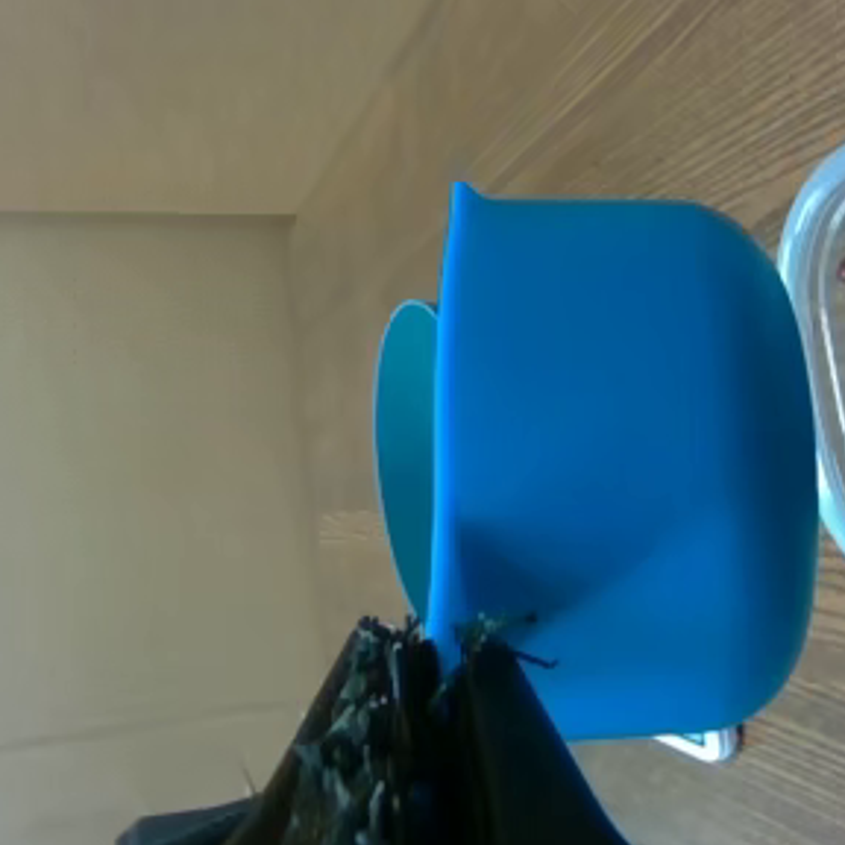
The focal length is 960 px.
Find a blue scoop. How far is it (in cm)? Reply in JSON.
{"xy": [626, 476], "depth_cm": 10.0}
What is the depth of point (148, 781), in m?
1.099
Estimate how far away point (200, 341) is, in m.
1.175
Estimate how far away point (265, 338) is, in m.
1.211
